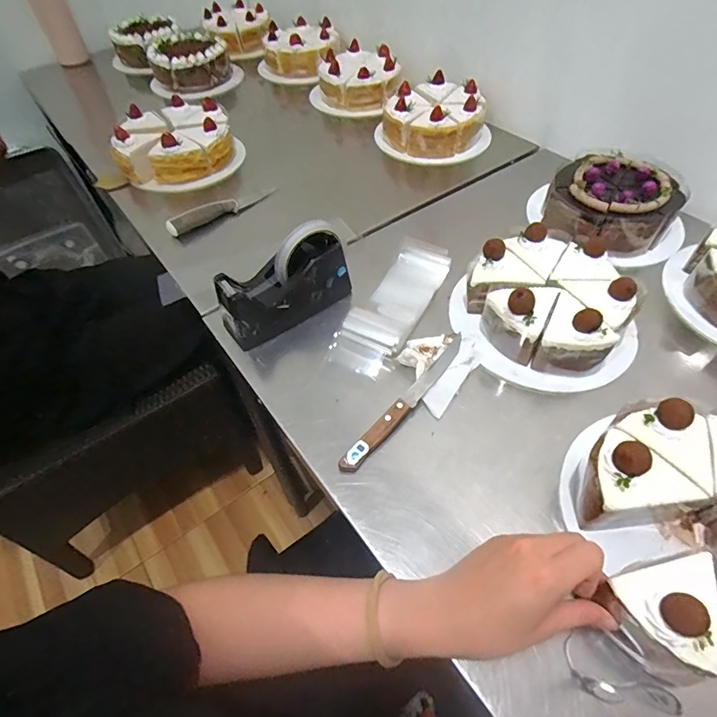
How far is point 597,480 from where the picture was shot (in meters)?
0.345

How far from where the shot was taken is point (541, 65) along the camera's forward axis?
2.368 feet

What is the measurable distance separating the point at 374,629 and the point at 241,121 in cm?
112.9

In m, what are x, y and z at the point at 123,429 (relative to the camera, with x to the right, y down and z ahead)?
(-0.439, 0.133, 0.795)

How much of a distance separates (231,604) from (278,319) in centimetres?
29.2

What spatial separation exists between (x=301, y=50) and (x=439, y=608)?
1.022 metres

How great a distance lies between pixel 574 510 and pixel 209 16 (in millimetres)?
1259

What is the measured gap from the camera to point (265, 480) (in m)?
1.117

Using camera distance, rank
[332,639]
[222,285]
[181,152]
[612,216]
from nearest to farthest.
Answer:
1. [332,639]
2. [222,285]
3. [612,216]
4. [181,152]

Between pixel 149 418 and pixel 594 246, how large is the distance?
0.800m

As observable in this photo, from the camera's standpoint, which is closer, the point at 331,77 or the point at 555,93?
the point at 555,93

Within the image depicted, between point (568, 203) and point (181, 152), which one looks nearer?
point (568, 203)

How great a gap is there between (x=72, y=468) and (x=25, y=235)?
763 millimetres

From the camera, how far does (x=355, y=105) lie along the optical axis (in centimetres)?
82.3

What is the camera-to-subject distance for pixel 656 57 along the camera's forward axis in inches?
25.82

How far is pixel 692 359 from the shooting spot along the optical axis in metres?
0.531

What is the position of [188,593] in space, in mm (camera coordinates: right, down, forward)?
(-139, 192, 348)

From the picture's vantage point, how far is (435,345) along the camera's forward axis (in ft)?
1.534

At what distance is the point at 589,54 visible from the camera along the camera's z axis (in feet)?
2.213

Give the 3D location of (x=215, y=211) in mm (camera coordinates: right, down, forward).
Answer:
(-220, -227, 656)

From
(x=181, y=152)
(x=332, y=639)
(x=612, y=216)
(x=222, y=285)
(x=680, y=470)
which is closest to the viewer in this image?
(x=332, y=639)

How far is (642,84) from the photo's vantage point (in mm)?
683

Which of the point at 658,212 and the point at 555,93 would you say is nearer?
the point at 658,212
